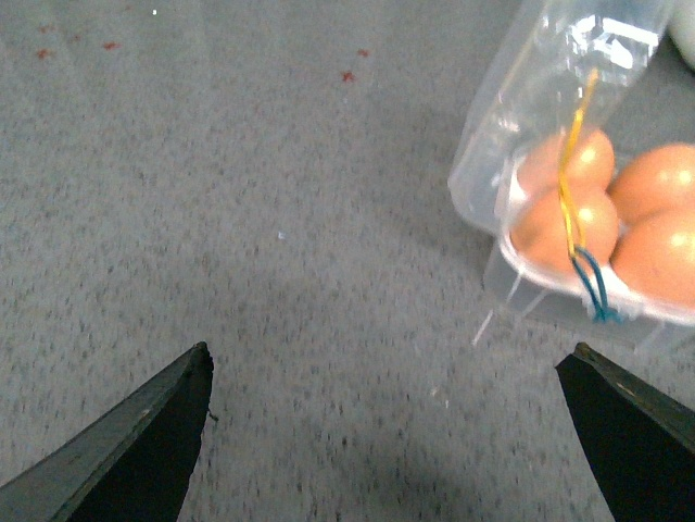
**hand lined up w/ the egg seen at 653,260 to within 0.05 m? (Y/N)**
N

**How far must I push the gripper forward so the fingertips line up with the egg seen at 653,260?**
approx. 0.075 m

